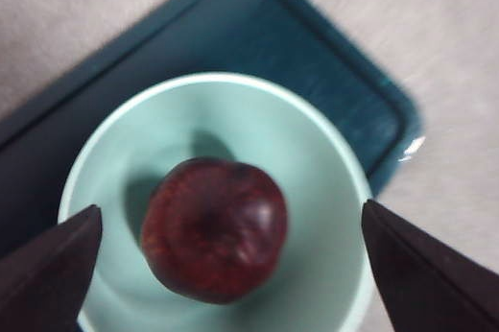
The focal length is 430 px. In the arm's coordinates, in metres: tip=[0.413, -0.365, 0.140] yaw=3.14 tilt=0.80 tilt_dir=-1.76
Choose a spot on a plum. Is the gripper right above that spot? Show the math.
Plum: pixel (215, 229)
Spot straight below the gripper: (211, 241)
Error right in the picture ≈ 0.001 m
Error up in the picture ≈ 0.005 m
Picture right, in the arm's axes = (cos(yaw), sin(yaw)) = (cos(3.14), sin(3.14)) = (-1.000, 0.002)
Picture up, in the arm's axes = (-sin(yaw), cos(yaw)) = (-0.002, -1.000)
Move = error right · picture right + error up · picture up = 0.001 · (-1.000, 0.002) + 0.005 · (-0.002, -1.000) = (-0.001, -0.005) m
Goal = tip + move = (0.413, -0.365) + (-0.001, -0.005) = (0.412, -0.370) m
Length of the move = √((-0.001)² + (-0.005)²) = 0.005 m
Lined up (within 0.02 m)? 0.005 < 0.02, so yes
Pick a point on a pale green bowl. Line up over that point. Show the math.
Pale green bowl: pixel (315, 157)
Spot straight below the gripper: (211, 241)
Error right in the picture ≈ 0.051 m
Error up in the picture ≈ 0.041 m
Picture right, in the arm's axes = (cos(yaw), sin(yaw)) = (cos(3.14), sin(3.14)) = (-1.000, 0.002)
Picture up, in the arm's axes = (-sin(yaw), cos(yaw)) = (-0.002, -1.000)
Move = error right · picture right + error up · picture up = 0.051 · (-1.000, 0.002) + 0.041 · (-0.002, -1.000) = (-0.051, -0.041) m
Goal = tip + move = (0.413, -0.365) + (-0.051, -0.041) = (0.362, -0.406) m
Length of the move = √((-0.051)² + (-0.041)²) = 0.065 m
Lined up to begin with (within 0.02 m)? 0.065 ≥ 0.02, so no
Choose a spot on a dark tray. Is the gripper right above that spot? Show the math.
Dark tray: pixel (303, 56)
Spot straight below the gripper: (211, 241)
Error right in the picture ≈ 0.063 m
Error up in the picture ≈ 0.120 m
Picture right, in the arm's axes = (cos(yaw), sin(yaw)) = (cos(3.14), sin(3.14)) = (-1.000, 0.002)
Picture up, in the arm's axes = (-sin(yaw), cos(yaw)) = (-0.002, -1.000)
Move = error right · picture right + error up · picture up = 0.063 · (-1.000, 0.002) + 0.120 · (-0.002, -1.000) = (-0.063, -0.120) m
Goal = tip + move = (0.413, -0.365) + (-0.063, -0.120) = (0.350, -0.485) m
Length of the move = √((-0.063)² + (-0.120)²) = 0.136 m
Lined up (within 0.02 m)? 0.136 ≥ 0.02, so no
